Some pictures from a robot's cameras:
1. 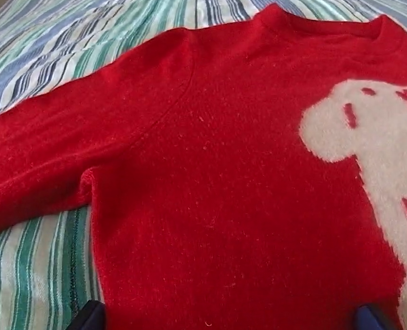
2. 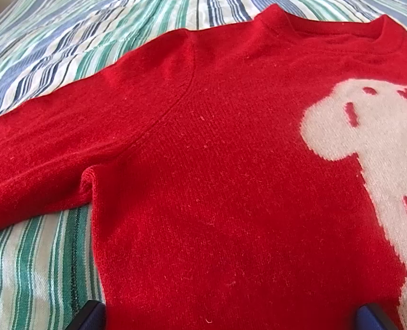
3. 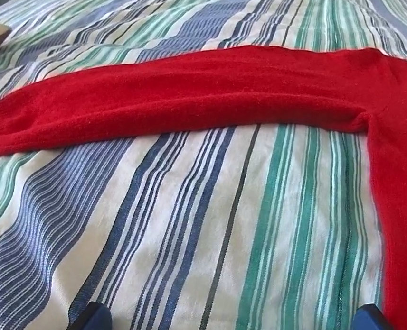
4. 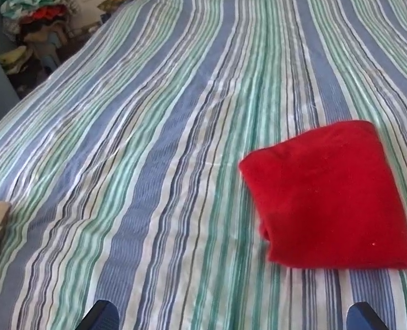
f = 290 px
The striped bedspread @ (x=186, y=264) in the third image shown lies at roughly 0.13 metres from the camera.
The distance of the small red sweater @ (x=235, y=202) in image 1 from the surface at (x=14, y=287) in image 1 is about 0.10 metres.
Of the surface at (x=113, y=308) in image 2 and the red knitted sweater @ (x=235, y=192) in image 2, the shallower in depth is the surface at (x=113, y=308) in image 2.
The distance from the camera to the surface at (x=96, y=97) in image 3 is 0.21 metres.
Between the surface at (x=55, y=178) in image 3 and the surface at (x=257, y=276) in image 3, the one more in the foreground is the surface at (x=257, y=276) in image 3.
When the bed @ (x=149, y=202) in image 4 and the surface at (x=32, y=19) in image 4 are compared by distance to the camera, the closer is the bed @ (x=149, y=202) in image 4.
